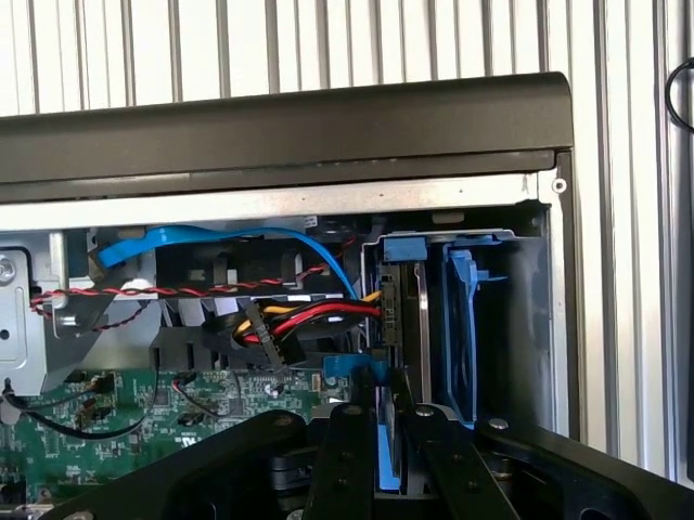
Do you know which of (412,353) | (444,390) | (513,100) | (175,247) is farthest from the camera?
(175,247)

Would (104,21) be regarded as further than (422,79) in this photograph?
Yes

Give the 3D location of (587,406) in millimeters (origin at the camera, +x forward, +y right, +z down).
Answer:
(320, 182, 108)

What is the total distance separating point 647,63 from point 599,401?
0.830ft

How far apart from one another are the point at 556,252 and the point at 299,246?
12.3cm

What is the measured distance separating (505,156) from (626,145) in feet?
0.75

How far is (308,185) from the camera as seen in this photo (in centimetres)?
15.9

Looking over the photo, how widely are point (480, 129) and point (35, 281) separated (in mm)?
255

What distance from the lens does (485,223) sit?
164mm

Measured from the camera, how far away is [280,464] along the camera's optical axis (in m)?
0.10

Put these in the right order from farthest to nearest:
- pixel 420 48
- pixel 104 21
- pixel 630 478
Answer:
pixel 104 21, pixel 420 48, pixel 630 478

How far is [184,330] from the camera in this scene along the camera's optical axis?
0.24m

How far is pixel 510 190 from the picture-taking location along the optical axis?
0.15 meters

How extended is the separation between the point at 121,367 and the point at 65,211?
0.21 meters

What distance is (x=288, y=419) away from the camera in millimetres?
104

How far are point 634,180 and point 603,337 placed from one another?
4.70 inches

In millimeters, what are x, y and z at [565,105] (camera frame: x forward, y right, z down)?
(146, 75, -55)

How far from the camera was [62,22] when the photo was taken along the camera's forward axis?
0.35 meters

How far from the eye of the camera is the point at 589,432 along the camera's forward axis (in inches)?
12.61

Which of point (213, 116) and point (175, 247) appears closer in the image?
point (213, 116)

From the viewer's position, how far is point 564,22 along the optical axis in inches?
12.34

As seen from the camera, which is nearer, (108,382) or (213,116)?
(213,116)

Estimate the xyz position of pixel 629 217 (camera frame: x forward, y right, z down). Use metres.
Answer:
(0.314, 0.210, -0.035)
